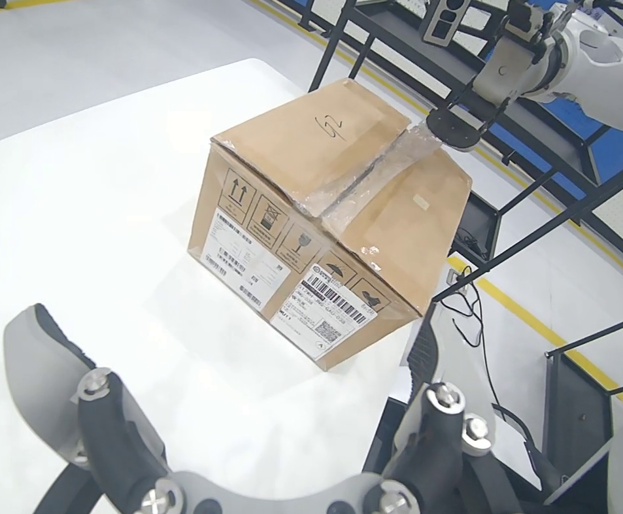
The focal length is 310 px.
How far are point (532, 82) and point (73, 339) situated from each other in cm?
54.0

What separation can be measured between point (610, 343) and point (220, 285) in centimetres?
256.3

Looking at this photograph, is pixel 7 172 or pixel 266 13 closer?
pixel 7 172

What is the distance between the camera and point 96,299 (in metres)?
0.30

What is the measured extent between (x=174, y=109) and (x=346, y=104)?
0.30 metres

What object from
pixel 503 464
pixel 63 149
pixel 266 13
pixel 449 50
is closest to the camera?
pixel 63 149

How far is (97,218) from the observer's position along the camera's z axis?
35.6 cm

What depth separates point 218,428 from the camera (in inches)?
11.07

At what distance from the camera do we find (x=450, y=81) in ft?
2.76

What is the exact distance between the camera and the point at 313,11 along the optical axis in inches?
114.00

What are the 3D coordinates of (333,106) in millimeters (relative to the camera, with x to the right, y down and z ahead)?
(26, -187, 414)

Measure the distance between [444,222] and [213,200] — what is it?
254mm

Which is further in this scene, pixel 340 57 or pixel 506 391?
pixel 340 57

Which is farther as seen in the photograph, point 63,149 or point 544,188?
point 544,188

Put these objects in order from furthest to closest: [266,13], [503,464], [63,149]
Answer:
1. [266,13]
2. [503,464]
3. [63,149]

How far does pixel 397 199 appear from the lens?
0.35 metres

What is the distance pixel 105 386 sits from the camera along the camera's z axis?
0.07m

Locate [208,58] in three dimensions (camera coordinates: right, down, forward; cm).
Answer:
(-64.3, -124.1, 200.0)

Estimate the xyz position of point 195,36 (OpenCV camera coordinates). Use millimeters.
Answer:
(-761, -1462, 2107)

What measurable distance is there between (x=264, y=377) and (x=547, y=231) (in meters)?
0.94

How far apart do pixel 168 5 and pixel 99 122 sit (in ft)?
8.13

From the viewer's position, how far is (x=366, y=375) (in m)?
0.40

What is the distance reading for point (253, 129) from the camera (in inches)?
12.19
